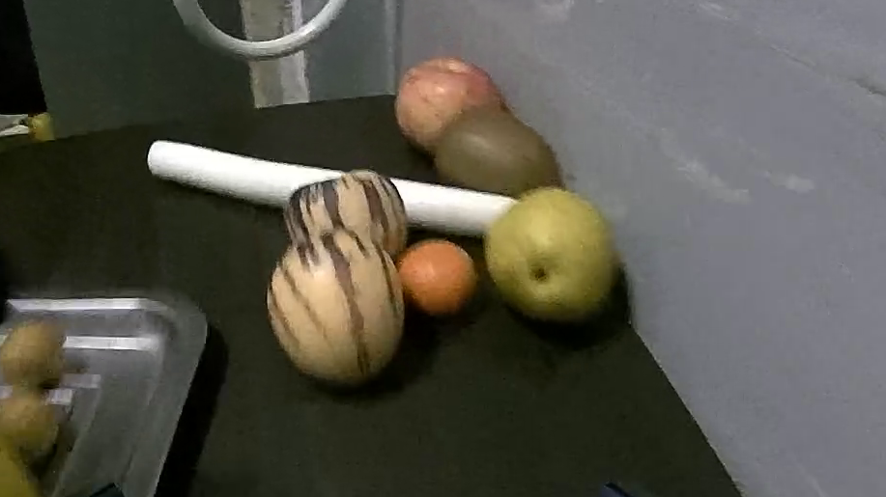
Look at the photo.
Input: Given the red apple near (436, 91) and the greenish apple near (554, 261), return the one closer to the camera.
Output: The greenish apple, it seems.
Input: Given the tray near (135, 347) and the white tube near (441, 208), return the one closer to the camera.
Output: The tray, it seems.
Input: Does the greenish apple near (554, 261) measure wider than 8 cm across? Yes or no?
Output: No.
